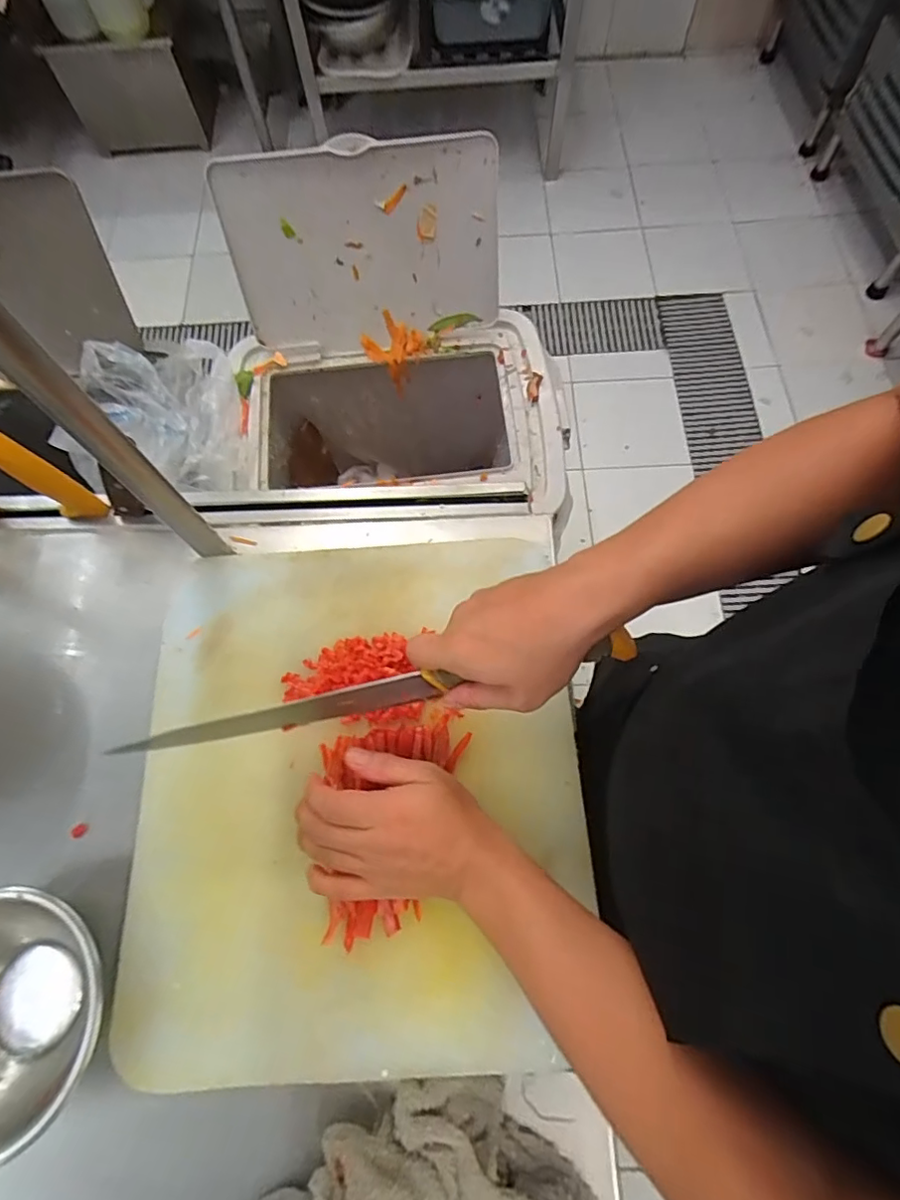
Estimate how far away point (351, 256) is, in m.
0.725
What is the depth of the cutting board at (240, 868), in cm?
44.1
